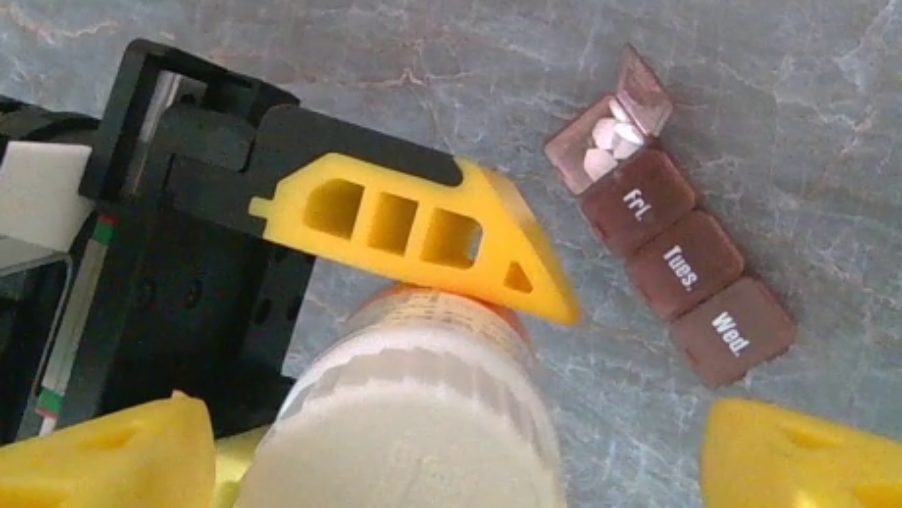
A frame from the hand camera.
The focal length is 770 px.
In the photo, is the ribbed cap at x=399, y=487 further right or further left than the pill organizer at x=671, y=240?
left
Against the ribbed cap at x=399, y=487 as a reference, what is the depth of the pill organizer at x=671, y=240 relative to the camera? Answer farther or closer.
farther
